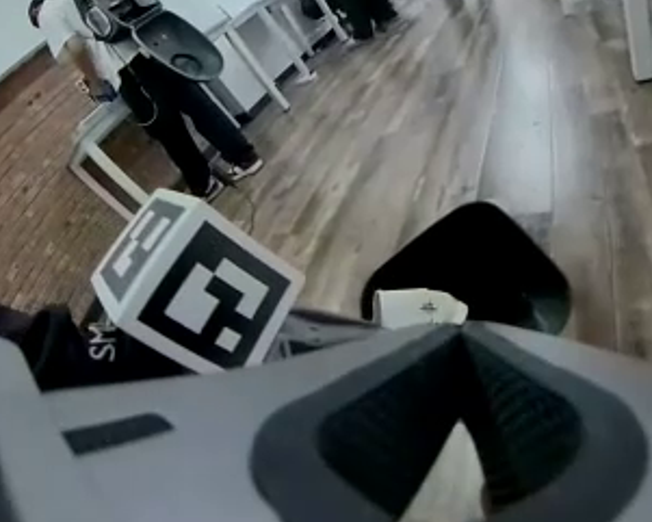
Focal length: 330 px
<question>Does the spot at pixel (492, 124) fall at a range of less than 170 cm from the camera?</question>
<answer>yes</answer>
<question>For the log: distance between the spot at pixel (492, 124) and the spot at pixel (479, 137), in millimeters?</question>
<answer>around 62 mm</answer>
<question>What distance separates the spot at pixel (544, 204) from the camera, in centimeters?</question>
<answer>around 58.5 cm</answer>
